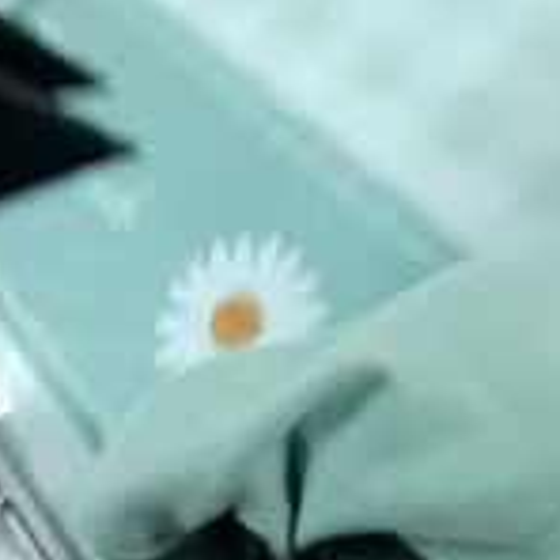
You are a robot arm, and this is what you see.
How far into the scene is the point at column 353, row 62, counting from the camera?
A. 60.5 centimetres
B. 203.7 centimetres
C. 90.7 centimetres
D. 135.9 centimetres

A. 60.5 centimetres

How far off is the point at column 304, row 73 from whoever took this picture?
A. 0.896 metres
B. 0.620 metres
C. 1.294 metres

B. 0.620 metres

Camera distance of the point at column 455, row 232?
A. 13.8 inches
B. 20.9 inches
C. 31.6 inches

B. 20.9 inches

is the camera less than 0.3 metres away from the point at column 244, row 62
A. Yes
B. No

B. No

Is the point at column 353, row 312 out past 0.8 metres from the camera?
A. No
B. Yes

A. No

